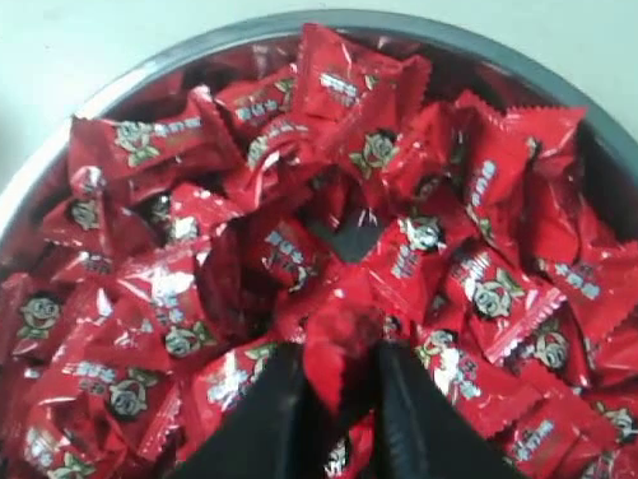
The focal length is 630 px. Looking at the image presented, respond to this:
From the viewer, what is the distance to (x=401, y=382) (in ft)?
0.322

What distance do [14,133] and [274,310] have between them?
13.8 centimetres

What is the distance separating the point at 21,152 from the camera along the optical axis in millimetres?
258

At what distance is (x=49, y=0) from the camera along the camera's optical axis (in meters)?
0.273

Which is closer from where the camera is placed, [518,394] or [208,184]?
[518,394]

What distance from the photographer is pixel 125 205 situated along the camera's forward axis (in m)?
0.207

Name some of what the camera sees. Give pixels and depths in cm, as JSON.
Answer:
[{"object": "red candy", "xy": [343, 328], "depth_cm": 9.8}]

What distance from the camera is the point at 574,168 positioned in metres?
0.181

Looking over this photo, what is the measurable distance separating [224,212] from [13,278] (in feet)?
0.239

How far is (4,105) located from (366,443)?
19.9 cm

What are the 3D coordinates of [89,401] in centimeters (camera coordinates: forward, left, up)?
(19.4, 6.8, -4.8)

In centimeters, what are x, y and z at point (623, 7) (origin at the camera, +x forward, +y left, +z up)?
(22.4, -11.1, 8.5)

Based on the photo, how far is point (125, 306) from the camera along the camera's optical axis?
200 mm

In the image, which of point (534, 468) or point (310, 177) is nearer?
point (534, 468)

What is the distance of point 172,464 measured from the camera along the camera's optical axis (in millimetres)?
199

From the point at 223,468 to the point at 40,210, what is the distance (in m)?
0.163

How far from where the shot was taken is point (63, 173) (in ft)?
0.697
